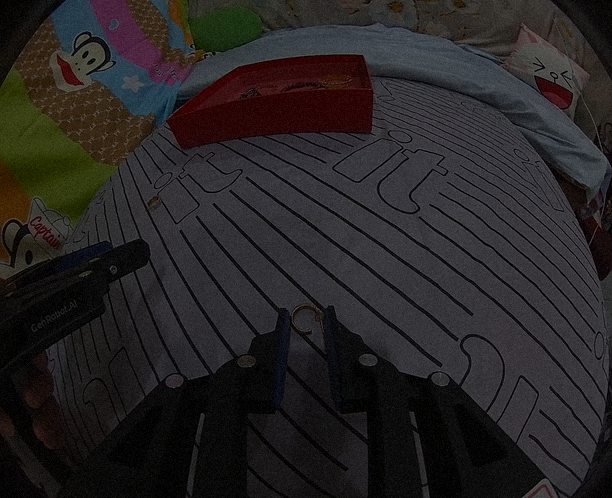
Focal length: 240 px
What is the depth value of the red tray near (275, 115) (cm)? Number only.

21.0

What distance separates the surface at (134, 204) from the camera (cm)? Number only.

21.3

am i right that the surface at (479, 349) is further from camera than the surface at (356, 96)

No

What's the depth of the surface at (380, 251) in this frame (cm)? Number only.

14.4

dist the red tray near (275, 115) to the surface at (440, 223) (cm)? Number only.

18.6

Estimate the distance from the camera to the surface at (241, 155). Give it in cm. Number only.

22.0

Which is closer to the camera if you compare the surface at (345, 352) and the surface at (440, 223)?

surface at (345, 352)

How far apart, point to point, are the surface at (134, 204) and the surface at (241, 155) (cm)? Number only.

13.8

